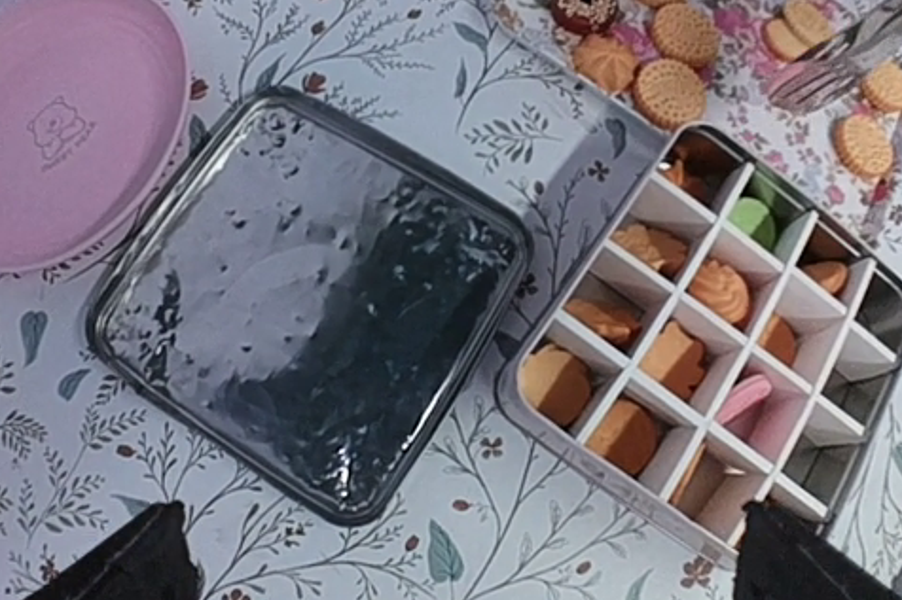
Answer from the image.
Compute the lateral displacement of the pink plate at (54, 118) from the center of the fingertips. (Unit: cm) 25.4 centimetres left
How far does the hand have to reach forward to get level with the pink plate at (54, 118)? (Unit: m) 0.274 metres
